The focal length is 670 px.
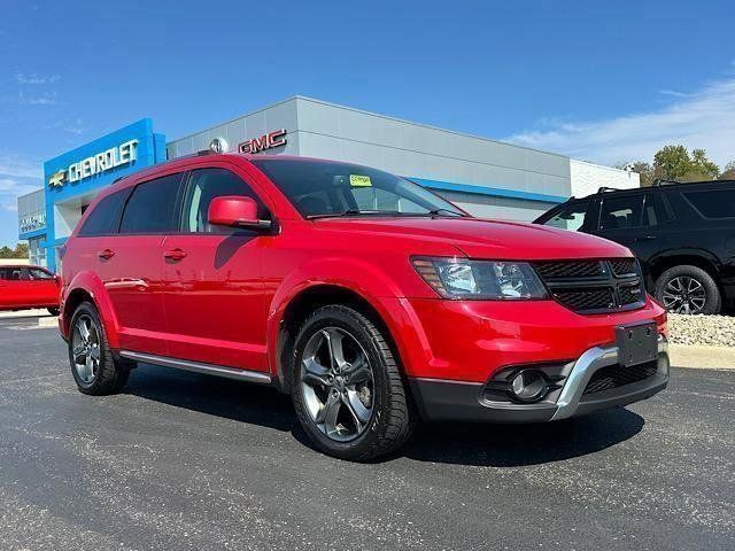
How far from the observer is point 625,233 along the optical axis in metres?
8.49

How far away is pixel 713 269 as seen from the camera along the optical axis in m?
7.84

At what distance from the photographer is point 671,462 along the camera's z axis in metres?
3.58

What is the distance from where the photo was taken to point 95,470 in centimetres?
369

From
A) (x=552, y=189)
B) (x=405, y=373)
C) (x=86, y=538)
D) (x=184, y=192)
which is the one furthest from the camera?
(x=552, y=189)

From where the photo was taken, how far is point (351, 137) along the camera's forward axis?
24078 mm

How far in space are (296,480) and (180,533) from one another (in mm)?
736

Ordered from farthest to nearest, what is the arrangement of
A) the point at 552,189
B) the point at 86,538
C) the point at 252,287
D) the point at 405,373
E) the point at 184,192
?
the point at 552,189, the point at 184,192, the point at 252,287, the point at 405,373, the point at 86,538

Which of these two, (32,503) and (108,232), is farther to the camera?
(108,232)

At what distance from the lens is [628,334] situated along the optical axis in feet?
11.3

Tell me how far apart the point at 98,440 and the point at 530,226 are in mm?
3022

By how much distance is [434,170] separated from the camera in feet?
92.4

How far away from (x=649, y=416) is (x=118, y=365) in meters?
4.15

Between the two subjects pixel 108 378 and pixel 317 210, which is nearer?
pixel 317 210

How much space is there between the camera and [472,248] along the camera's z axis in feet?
10.9

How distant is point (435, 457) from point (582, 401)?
2.92ft

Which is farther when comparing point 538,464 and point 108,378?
point 108,378

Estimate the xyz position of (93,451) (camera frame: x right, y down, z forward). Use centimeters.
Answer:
(-165, 107, 407)

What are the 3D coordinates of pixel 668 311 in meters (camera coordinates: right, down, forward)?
(3.62, 0.43, 8.09)

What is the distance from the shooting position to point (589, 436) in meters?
4.04

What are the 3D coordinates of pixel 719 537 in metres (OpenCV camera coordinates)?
(1.39, 1.03, 2.65)

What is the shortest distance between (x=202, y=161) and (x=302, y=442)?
7.30 feet

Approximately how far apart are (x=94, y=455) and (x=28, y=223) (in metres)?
47.7
